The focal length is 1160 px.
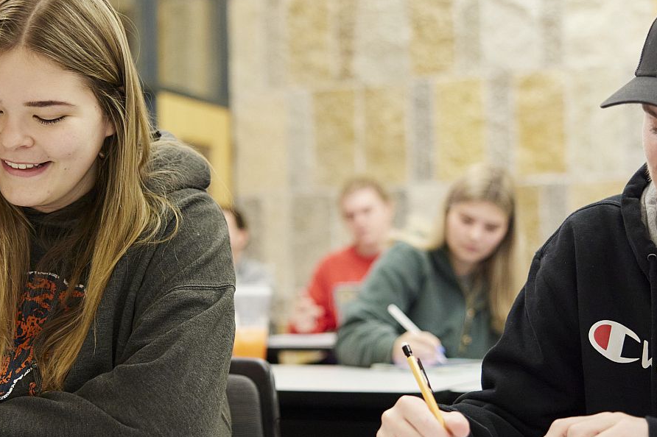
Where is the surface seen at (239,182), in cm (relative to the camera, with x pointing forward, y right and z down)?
(668, -51, -21)

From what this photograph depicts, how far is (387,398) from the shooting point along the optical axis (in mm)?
2324

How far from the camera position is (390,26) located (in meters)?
6.35

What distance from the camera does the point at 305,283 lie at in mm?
6501

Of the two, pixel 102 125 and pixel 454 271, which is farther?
pixel 454 271

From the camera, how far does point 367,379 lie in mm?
2726

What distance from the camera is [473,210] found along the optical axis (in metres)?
3.41

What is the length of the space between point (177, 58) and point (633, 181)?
4921 millimetres

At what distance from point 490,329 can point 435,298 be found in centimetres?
19

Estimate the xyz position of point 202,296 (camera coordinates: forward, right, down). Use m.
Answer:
(1.48, -0.16, 0.10)

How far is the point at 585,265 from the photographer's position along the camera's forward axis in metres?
1.53

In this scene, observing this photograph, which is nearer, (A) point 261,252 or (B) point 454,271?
(B) point 454,271

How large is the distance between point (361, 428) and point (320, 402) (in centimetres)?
10

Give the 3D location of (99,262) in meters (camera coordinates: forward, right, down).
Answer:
(1.51, -0.30, 0.06)

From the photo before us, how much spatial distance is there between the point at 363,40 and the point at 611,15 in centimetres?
133

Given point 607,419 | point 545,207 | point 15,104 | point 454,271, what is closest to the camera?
point 607,419

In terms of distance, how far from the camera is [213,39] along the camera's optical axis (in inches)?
262

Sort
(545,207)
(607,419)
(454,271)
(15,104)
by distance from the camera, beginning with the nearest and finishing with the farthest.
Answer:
(607,419), (15,104), (454,271), (545,207)

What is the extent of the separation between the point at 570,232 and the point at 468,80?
15.4 feet

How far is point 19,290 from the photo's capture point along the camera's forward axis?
157 centimetres

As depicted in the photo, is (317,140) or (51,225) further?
(317,140)

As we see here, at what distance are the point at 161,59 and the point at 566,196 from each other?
2231 millimetres

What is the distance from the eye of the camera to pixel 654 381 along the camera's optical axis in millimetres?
1458
